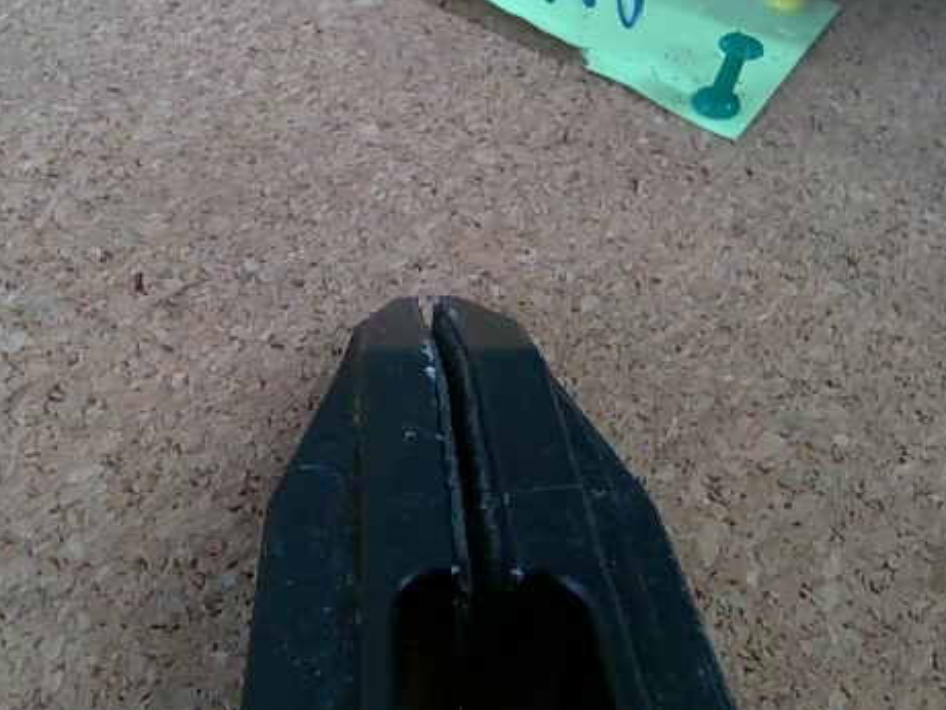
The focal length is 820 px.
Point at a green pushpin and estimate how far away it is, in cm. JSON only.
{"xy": [715, 99], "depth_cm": 14.1}
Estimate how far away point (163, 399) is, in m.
0.103
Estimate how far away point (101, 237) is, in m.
0.119
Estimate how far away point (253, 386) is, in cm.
10.5
